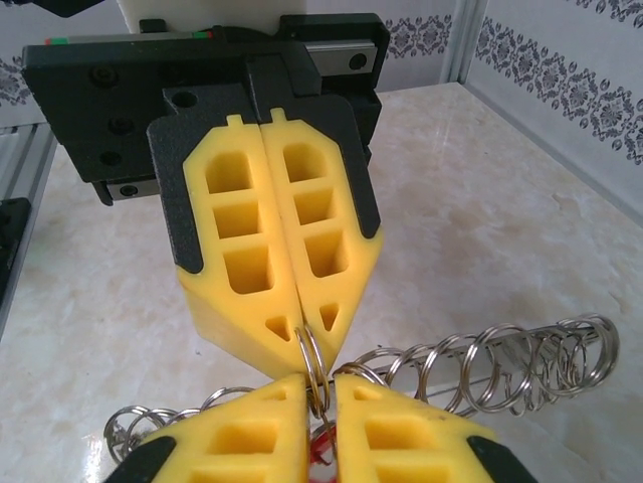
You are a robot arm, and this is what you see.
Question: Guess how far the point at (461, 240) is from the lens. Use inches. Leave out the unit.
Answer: 18

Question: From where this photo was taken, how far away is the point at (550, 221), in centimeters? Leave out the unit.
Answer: 48

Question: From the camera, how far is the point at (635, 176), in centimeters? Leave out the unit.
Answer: 51

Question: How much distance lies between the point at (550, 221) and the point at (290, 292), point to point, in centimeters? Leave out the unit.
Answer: 48

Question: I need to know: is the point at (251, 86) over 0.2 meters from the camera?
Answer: nope

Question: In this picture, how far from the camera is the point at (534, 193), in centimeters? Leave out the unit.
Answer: 52

